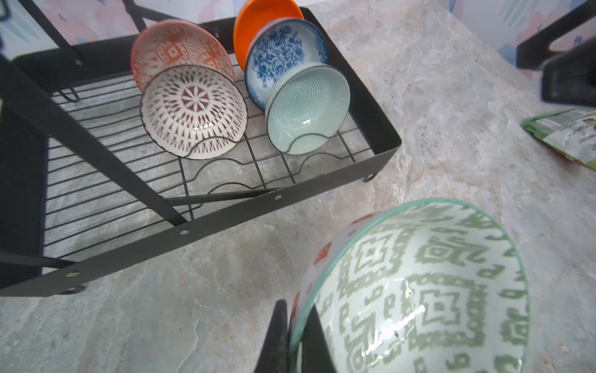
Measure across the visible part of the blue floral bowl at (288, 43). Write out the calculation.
Actual span: about 10.7 cm
Edges: (245, 82), (316, 28)
Span in pixels = sqrt((316 - 245)^2 + (82 - 28)^2) = 89 px
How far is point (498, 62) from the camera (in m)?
0.432
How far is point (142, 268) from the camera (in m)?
0.239
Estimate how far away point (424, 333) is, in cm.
12.6
